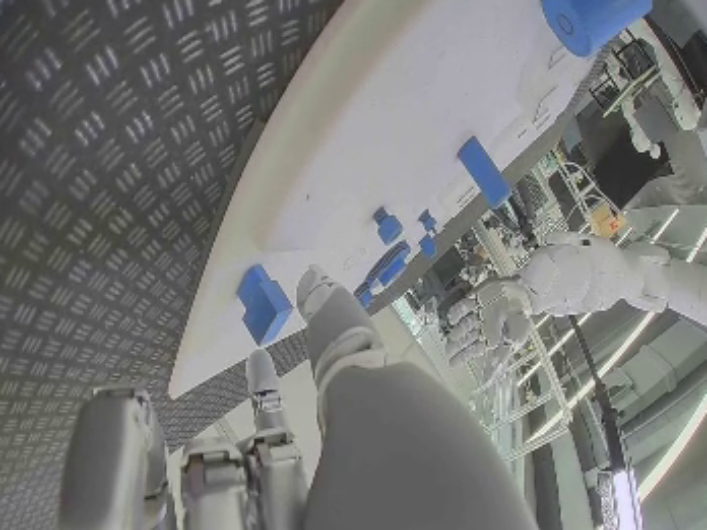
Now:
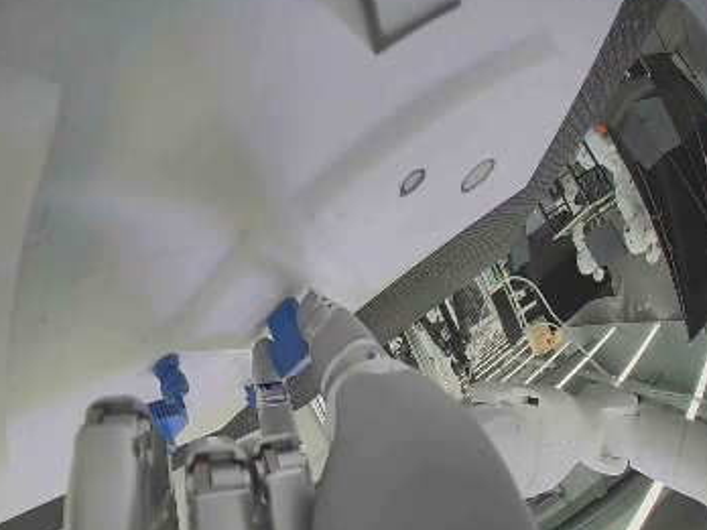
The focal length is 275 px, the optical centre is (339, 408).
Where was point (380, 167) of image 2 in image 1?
[511, 130]
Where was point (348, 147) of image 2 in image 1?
[506, 127]
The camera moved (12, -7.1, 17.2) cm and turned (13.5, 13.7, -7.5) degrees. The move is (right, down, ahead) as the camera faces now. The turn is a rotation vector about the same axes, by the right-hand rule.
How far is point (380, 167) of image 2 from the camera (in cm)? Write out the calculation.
Match in image 1: (511, 130)
Lens distortion: too large to triangulate
Depth by eye ~ 8.3 cm
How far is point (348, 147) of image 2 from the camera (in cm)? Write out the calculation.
Match in image 1: (506, 127)
Lens distortion: too large to triangulate
Depth by eye ~ 6.8 cm
